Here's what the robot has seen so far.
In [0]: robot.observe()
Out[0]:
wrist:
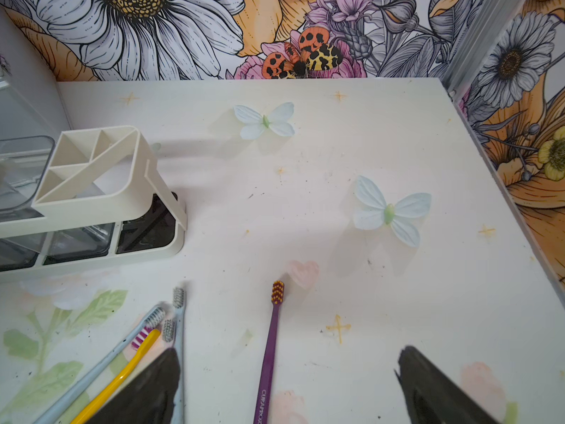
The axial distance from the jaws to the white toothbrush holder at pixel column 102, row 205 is 11.7 cm.
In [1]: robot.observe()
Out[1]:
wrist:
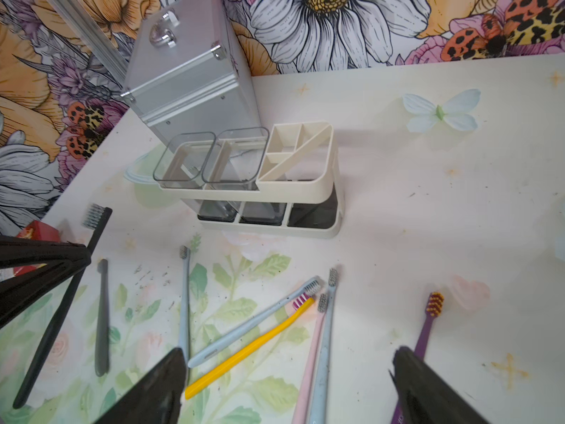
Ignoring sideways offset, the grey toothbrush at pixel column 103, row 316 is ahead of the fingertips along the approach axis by 20.3 cm.
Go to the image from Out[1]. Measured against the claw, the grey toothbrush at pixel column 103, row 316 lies left.
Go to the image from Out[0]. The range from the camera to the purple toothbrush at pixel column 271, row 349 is 24.1 cm.
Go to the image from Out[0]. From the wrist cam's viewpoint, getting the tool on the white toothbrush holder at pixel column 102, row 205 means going up.
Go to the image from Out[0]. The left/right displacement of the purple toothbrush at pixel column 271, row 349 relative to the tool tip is 1.9 cm left.
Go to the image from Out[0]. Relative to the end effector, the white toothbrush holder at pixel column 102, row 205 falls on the left.
